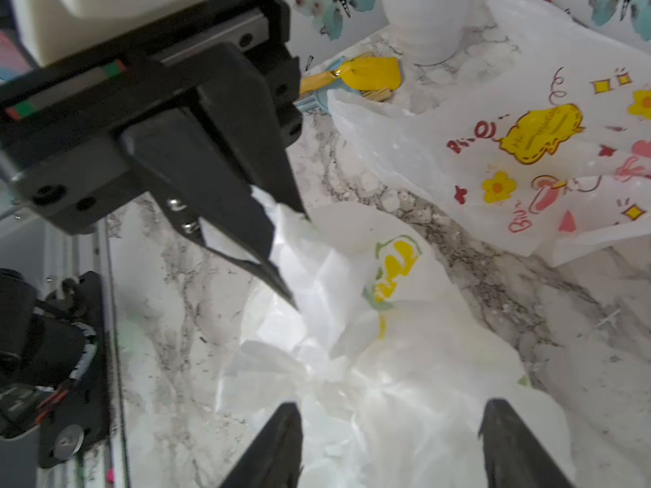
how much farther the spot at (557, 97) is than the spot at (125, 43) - 24.2 centimetres.
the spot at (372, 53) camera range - 55.2 centimetres.
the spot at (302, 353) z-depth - 13.3 centimetres.
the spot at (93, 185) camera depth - 11.5 centimetres.
